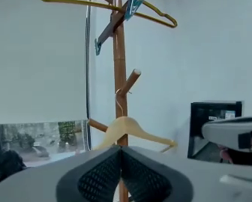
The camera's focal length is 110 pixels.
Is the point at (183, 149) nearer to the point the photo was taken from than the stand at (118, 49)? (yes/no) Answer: No.
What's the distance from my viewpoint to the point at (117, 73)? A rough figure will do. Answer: 29 centimetres.
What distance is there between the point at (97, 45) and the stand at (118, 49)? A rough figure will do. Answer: 13 centimetres.
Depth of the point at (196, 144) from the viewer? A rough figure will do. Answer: 85 centimetres.
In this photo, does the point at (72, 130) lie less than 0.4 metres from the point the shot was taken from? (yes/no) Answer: No.
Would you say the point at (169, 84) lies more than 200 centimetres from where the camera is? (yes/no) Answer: No.
